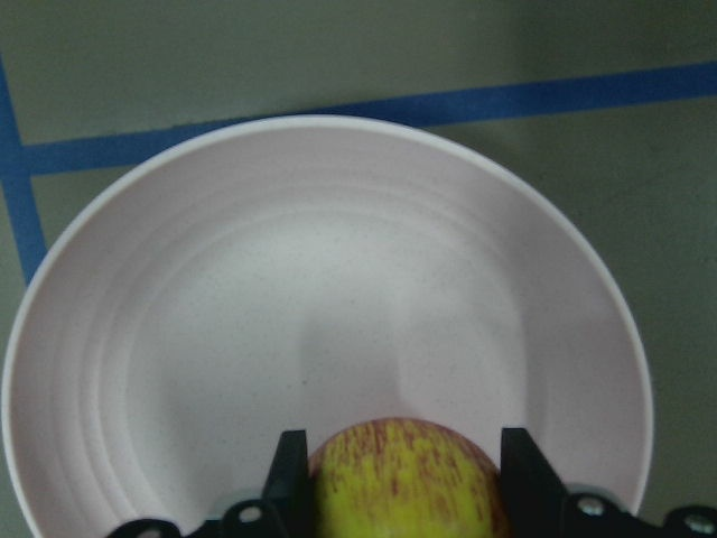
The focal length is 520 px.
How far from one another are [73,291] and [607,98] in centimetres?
17.5

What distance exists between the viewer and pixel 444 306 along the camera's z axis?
17.2 centimetres

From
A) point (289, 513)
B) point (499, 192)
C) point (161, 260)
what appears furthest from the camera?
point (161, 260)

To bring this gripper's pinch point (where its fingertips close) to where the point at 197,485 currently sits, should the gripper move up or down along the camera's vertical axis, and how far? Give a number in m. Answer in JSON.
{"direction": "down", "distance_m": 0.021}

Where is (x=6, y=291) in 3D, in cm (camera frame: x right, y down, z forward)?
(-12.4, 0.8, 18.0)

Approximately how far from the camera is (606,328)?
5.97 inches

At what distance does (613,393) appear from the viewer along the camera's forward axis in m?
0.158

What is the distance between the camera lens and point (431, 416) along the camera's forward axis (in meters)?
0.181

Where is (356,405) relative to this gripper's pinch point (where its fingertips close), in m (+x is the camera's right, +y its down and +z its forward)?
(-0.014, -0.011, 0.020)

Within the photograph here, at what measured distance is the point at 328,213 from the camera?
0.165 m

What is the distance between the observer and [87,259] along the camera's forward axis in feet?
0.507

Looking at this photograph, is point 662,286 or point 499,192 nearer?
point 499,192

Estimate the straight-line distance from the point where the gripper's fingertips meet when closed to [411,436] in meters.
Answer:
0.023

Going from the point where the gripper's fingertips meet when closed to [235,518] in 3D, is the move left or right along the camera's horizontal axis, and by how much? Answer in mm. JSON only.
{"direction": "left", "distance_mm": 39}

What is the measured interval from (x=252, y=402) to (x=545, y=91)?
5.55 inches

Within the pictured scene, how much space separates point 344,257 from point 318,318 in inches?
0.90

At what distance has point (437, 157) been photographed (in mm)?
142

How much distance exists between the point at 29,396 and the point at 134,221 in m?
0.066

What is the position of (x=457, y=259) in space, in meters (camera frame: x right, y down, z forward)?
(0.030, -0.003, 0.167)

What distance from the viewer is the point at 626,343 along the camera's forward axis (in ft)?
0.490

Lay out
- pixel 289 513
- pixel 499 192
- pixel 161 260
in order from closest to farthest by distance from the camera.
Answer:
pixel 289 513
pixel 499 192
pixel 161 260

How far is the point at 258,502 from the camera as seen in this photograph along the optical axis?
4.40 inches

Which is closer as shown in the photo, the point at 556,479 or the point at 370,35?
the point at 556,479

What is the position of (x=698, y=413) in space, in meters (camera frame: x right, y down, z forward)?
(0.118, 0.051, 0.182)

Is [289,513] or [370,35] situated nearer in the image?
[289,513]

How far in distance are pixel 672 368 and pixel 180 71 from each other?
19.1 cm

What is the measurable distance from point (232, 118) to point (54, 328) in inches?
3.38
